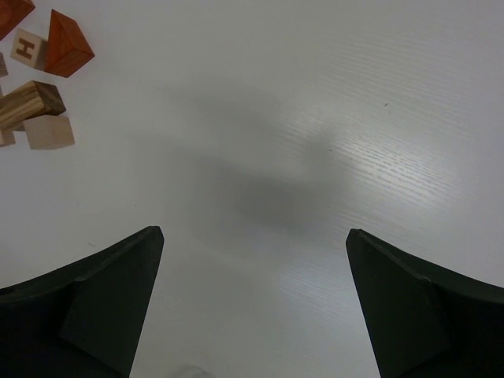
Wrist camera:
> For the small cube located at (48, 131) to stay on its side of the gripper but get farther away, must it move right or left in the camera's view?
left
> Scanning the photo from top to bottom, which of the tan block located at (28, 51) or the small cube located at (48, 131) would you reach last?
the small cube
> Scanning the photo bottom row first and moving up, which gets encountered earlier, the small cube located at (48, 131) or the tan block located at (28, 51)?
the small cube
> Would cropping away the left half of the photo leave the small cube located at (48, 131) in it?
no
